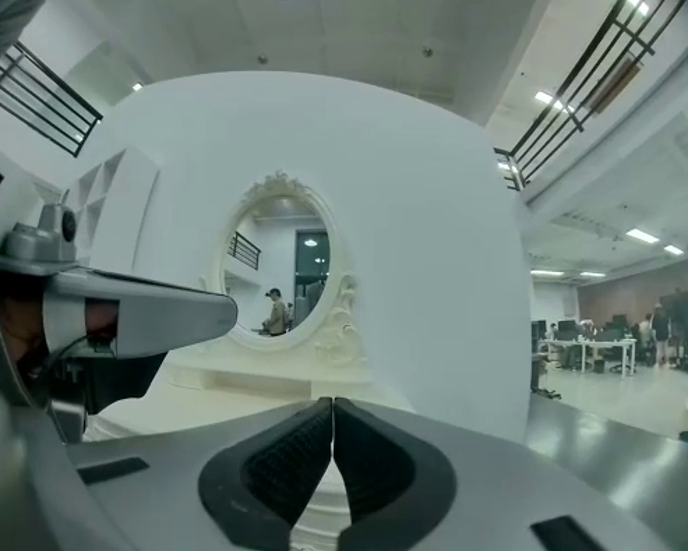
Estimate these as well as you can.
From where the picture was taken, point (275, 373) is about 57.3cm away.
Point (433, 403) and point (462, 274) sit about 47.7cm from each other.
The Euclidean distance from point (256, 377) to point (275, 373) measures 7.1cm.
In the real scene, point (417, 274) and point (441, 380) are separated by 38.2cm, point to point.
Of point (464, 247) and point (441, 380), the more remote from the camera is point (464, 247).
For point (417, 274) versus point (256, 377), closer to the camera is point (256, 377).
As far as I can tell, point (462, 274) is 73.1cm from the camera.
